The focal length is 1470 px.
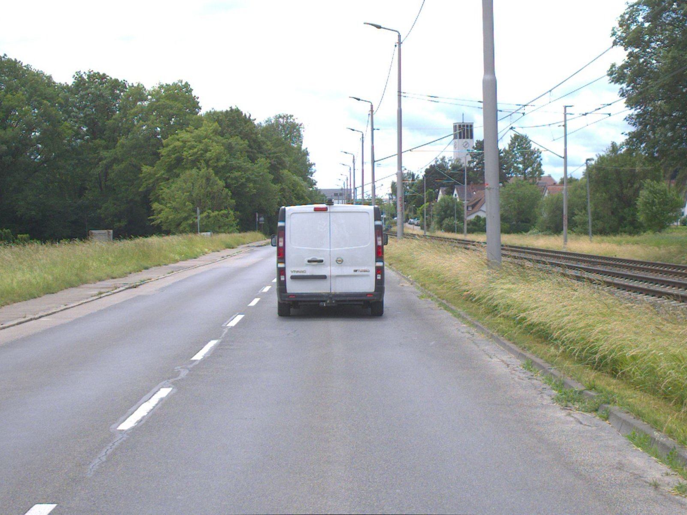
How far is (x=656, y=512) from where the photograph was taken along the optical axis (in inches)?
313

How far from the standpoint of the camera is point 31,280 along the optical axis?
106ft

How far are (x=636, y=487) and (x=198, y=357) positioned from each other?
927 centimetres

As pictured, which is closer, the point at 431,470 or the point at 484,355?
the point at 431,470

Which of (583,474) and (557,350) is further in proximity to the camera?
(557,350)

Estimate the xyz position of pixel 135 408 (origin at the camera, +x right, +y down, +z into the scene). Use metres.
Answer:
(-1.77, 1.27, 12.49)

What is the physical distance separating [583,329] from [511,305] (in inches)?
179

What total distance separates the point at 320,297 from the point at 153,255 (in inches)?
1258

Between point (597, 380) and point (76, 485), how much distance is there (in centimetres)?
620

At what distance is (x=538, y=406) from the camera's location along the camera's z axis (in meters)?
12.7

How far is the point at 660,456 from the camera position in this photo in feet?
32.4

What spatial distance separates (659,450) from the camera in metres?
10.0

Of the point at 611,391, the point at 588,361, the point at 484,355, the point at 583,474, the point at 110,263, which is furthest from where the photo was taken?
the point at 110,263

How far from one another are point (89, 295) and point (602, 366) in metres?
19.9

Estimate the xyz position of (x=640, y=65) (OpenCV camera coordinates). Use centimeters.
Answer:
(1341, -861, 6639)

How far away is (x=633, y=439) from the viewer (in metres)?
10.7

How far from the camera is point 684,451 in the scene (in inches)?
377

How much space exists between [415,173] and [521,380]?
4166 cm

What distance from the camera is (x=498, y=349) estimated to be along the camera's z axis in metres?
18.3

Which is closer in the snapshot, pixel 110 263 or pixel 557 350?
pixel 557 350

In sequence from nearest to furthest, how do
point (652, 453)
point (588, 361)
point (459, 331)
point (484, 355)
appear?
point (652, 453) < point (588, 361) < point (484, 355) < point (459, 331)

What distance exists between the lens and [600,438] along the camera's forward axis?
1075 cm

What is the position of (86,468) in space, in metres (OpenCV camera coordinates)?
(-1.64, 1.33, 9.37)
